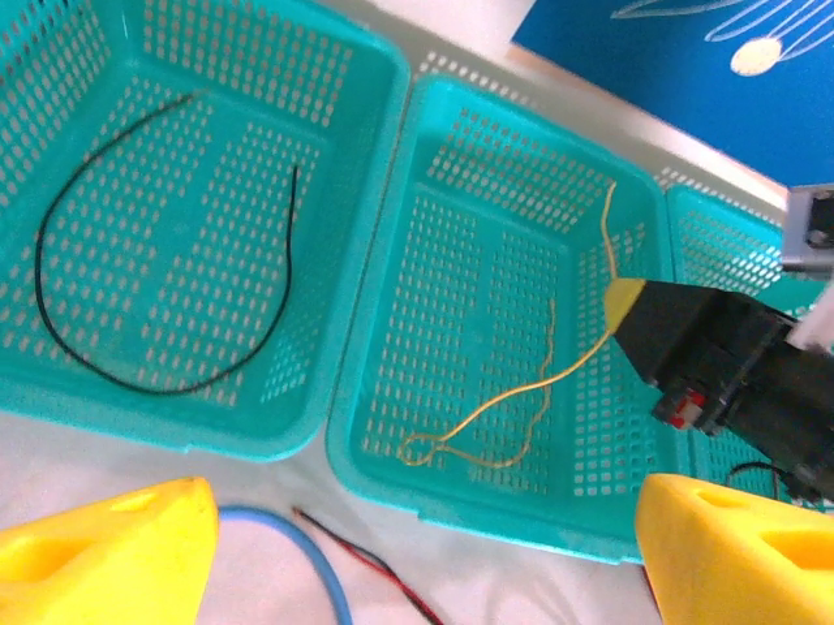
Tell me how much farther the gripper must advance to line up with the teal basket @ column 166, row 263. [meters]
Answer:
0.291 m
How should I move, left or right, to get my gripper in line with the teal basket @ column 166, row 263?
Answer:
left
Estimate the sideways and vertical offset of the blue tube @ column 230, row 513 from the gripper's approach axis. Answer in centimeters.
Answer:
left: 12.6 cm, then down: 19.3 cm
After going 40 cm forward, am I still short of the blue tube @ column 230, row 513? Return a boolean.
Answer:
false
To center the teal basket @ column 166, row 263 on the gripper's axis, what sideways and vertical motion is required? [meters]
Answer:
left: 0.193 m, then down: 0.062 m
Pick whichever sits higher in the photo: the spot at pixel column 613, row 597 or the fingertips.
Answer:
the fingertips
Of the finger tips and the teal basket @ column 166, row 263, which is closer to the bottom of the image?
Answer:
the finger tips
